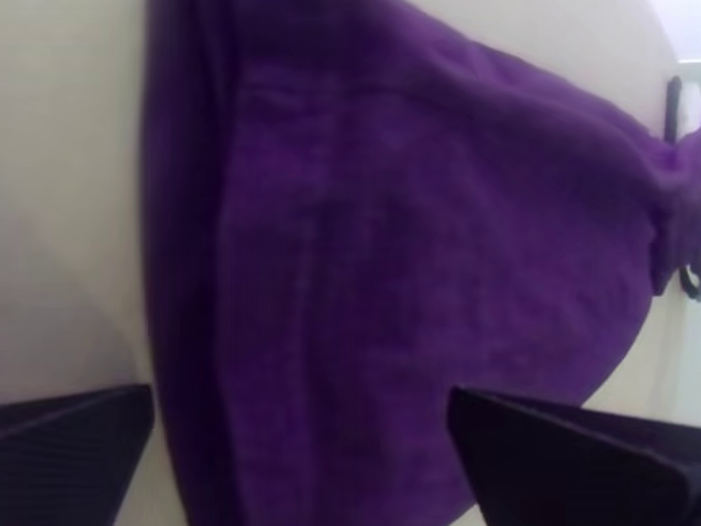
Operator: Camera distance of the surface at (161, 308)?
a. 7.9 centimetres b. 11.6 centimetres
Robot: b. 11.6 centimetres
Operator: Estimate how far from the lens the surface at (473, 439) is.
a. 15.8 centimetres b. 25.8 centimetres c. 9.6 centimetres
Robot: c. 9.6 centimetres
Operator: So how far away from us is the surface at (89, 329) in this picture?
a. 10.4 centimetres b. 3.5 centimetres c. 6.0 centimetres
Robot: a. 10.4 centimetres
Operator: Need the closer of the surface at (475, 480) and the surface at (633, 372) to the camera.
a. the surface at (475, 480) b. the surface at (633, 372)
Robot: a. the surface at (475, 480)
